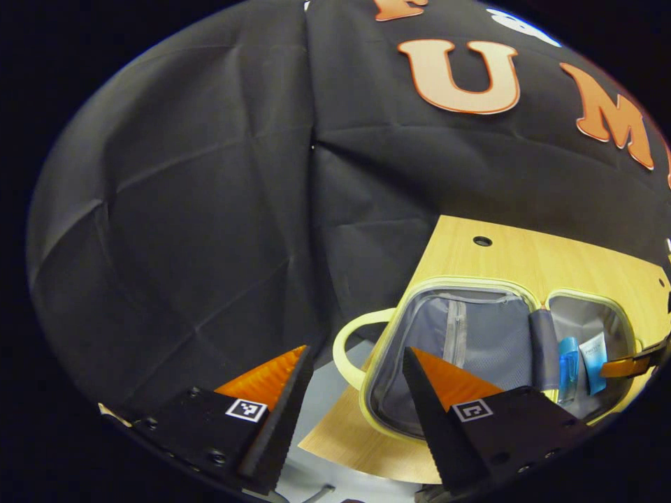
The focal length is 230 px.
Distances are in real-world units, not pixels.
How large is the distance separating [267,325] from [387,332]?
1.790 feet

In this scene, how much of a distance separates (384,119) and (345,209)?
38.0cm

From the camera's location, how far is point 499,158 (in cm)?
45.3

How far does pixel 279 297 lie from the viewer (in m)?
0.726

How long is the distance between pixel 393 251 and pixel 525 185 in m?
0.554

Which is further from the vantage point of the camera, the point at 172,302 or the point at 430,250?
the point at 430,250

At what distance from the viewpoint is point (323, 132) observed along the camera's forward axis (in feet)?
2.189

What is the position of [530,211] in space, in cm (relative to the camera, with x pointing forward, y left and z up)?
(49.3, -60.5, 15.1)

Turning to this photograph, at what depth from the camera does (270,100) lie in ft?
1.556

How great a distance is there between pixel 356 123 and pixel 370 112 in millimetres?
60

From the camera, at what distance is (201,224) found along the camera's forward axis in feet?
1.462

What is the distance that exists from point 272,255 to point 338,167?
1.291 ft

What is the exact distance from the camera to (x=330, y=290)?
995 millimetres

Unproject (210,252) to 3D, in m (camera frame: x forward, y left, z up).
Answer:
(0.479, 0.303, -0.001)

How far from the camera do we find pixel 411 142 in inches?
22.28

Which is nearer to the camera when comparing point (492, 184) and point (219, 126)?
point (219, 126)

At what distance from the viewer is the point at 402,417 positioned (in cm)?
17.6

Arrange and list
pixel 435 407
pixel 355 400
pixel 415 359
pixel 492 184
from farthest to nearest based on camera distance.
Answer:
pixel 492 184
pixel 355 400
pixel 415 359
pixel 435 407

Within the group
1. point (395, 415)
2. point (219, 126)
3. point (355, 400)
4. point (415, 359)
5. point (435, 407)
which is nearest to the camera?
point (435, 407)

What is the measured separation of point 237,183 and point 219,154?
0.331ft

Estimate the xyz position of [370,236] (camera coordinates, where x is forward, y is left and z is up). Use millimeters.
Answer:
(824, -131, 64)

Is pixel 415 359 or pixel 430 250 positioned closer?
pixel 415 359

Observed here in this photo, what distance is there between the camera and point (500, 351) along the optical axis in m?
0.229
